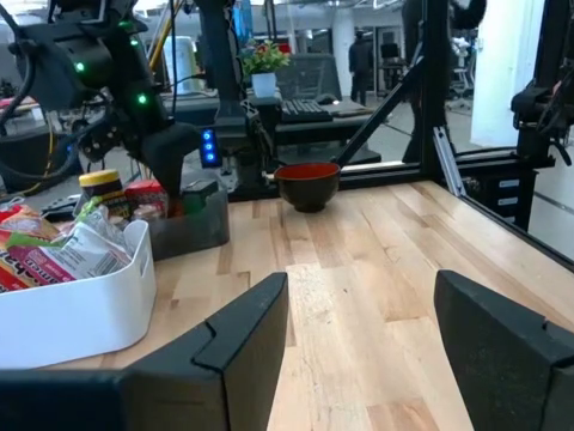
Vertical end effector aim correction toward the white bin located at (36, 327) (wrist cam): down
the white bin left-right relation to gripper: left
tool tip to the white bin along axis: 179 millimeters
